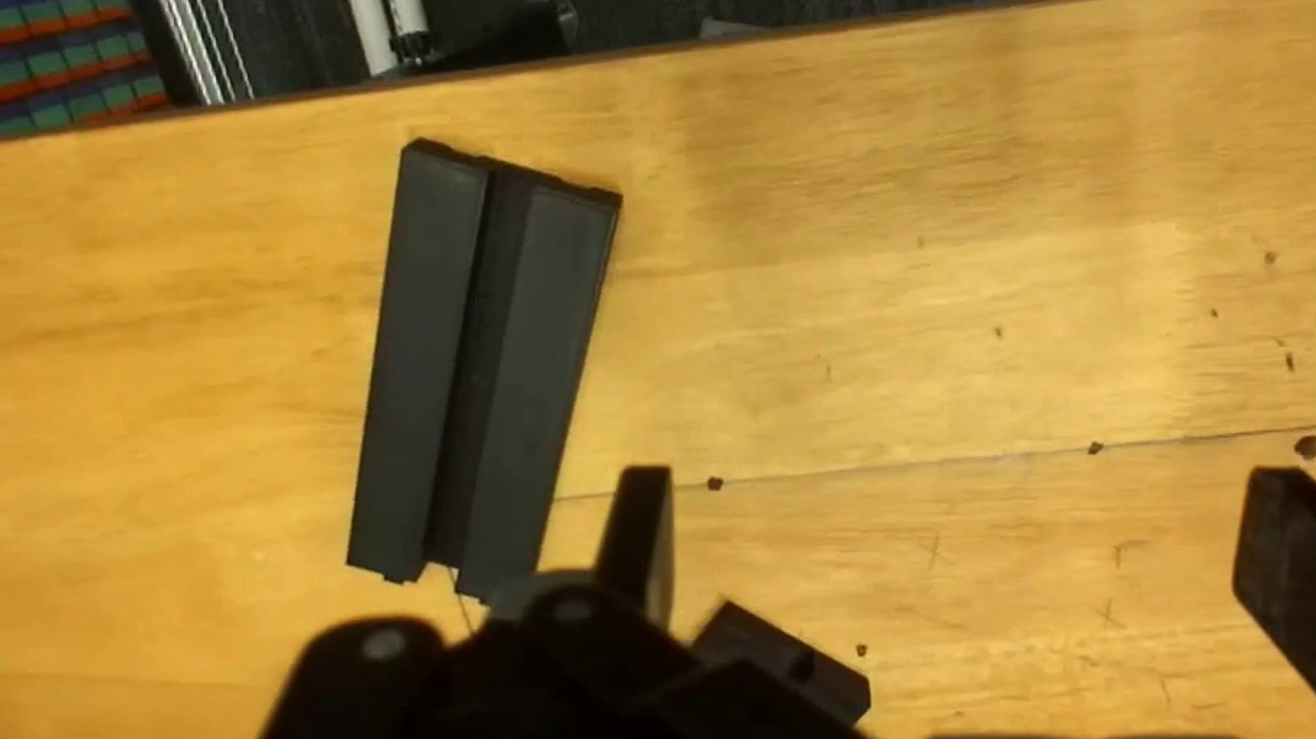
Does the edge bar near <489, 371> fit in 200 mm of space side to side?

Yes

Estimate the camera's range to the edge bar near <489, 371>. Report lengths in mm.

336 mm

